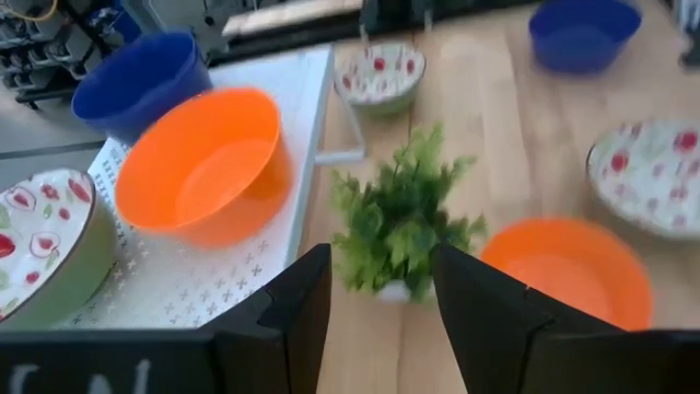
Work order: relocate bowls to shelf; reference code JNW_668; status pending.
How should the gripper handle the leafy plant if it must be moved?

It should grasp the plant gently by its pale base to avoid crushing or pulling off the leaves.

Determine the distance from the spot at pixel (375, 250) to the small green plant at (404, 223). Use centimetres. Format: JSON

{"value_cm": 3.1}

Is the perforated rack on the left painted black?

No, it is white.

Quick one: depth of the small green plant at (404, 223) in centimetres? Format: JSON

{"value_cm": 22.7}

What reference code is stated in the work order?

JNW_668

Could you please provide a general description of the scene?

The view shows a wooden work surface holding several bowls, some plain orange or blue and others with a red and white pattern, along with a leafy green plant. A white perforated rack on the left supports more bowls. Two dark gripper fingers are visible at the bottom of the view.

